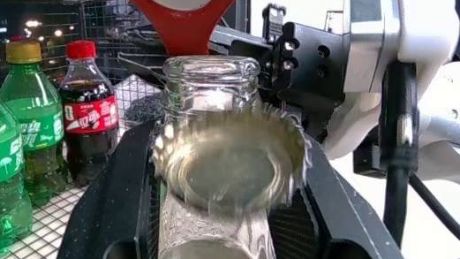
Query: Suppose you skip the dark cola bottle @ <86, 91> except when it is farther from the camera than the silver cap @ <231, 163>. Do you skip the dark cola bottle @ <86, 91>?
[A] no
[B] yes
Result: A
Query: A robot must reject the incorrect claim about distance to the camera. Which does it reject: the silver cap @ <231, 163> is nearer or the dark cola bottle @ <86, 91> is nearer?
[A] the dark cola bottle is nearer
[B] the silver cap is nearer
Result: A
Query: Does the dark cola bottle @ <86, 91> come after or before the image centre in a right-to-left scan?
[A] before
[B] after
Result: B
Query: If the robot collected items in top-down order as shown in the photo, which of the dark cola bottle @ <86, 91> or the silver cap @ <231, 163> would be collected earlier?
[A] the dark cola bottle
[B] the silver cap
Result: A
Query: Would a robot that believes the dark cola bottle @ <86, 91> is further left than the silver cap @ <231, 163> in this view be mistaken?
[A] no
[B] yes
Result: A
